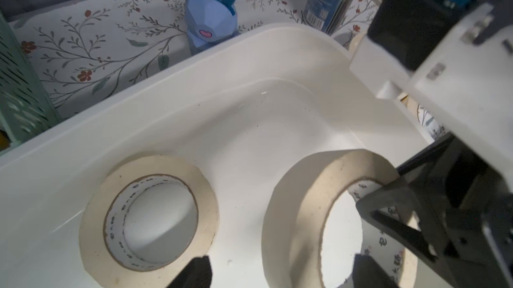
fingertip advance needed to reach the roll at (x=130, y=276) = 0.059 meters
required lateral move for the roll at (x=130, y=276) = left
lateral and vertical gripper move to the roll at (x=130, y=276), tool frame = left 0.130 meters and down 0.097 meters
